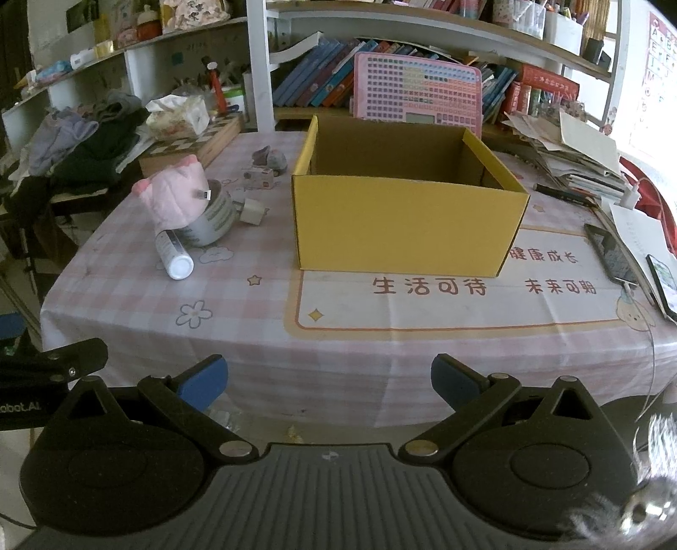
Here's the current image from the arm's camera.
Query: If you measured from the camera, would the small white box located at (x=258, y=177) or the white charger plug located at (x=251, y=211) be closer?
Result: Looks like the white charger plug.
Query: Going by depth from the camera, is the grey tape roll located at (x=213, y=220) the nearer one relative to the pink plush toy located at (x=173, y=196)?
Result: No
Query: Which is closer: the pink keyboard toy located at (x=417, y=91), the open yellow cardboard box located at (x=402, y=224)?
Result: Should be the open yellow cardboard box.
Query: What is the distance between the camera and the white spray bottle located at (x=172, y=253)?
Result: Depth: 333 mm.
